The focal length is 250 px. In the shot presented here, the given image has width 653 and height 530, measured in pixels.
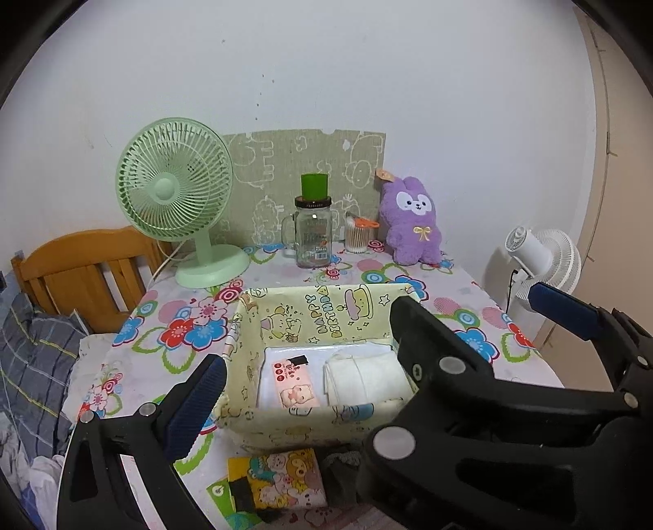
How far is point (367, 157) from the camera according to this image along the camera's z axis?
0.549 m

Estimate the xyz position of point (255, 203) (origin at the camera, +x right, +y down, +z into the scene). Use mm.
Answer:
(-180, -199, 572)

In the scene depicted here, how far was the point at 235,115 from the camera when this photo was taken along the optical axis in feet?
1.464

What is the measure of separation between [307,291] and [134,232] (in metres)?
0.552

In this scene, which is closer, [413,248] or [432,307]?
[432,307]

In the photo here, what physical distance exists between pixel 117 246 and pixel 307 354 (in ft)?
2.062

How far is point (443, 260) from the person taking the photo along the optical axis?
57.0 centimetres

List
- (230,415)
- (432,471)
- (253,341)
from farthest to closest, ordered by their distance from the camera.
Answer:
(253,341)
(230,415)
(432,471)

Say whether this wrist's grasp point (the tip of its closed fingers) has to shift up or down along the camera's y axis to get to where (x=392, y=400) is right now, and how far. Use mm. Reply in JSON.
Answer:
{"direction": "down", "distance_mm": 47}

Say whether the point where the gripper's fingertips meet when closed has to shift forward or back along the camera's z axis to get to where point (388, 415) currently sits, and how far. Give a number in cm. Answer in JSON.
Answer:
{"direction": "forward", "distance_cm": 3.3}

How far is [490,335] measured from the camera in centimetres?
34.6

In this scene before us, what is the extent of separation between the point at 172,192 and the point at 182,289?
0.214 m

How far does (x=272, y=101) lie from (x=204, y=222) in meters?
0.325

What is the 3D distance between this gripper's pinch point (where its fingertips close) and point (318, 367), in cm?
17.2

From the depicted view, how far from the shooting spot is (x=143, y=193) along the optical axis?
29.9 centimetres

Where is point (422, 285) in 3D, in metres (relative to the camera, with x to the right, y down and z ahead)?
(0.185, 0.002, 0.471)

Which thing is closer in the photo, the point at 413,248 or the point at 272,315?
the point at 272,315

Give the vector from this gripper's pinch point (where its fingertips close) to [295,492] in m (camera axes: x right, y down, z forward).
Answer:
(-0.025, 0.121, 0.009)

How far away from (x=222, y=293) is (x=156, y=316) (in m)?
0.138

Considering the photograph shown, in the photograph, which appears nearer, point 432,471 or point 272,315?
point 432,471

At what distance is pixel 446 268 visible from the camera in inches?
20.97

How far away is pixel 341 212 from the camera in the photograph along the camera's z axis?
2.020 feet

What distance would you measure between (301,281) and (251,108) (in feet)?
1.353

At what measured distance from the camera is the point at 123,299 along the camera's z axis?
60.5 cm

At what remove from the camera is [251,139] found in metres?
0.487

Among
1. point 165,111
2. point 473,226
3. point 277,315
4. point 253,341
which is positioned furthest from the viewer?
point 473,226

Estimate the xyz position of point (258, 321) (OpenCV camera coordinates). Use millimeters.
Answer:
(-83, 43, 284)
